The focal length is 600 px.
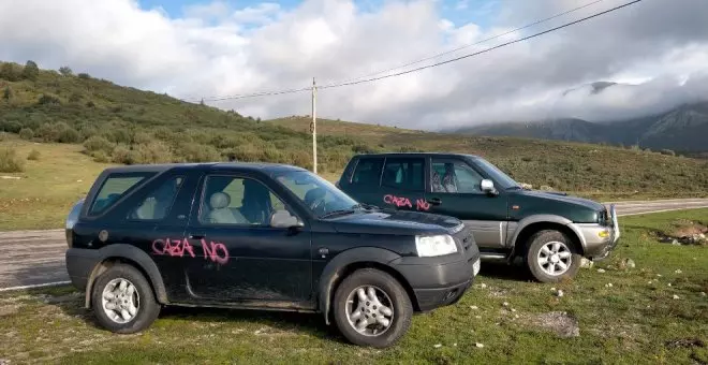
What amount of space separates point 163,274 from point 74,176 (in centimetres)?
2383

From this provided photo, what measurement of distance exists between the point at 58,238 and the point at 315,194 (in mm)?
10399

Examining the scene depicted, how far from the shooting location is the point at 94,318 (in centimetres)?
661

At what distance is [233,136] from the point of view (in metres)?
46.2

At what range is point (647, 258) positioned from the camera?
35.5 ft

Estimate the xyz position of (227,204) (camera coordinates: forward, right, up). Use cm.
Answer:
(601, -127, -22)

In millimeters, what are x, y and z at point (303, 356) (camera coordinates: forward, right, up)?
(5160, -440, -1506)

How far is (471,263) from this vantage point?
579cm

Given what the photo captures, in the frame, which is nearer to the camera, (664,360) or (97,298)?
(664,360)

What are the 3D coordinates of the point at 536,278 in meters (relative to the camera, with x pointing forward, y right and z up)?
(8.17, 2.50, -1.31)

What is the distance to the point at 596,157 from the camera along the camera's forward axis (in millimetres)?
66688

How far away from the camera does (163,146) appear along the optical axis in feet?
121

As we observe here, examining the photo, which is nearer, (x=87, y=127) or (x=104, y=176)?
(x=104, y=176)

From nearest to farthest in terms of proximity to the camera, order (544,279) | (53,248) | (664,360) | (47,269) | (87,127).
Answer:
1. (664,360)
2. (544,279)
3. (47,269)
4. (53,248)
5. (87,127)

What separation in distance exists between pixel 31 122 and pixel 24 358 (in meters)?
41.6

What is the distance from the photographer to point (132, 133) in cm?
4131

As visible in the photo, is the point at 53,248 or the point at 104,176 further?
the point at 53,248

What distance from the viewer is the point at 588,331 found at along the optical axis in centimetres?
580

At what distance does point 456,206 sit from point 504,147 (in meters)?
73.0

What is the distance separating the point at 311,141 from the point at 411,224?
54440 mm

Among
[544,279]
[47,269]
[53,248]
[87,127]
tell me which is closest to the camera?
[544,279]

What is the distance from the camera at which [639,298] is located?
712 centimetres

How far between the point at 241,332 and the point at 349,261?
1456 mm
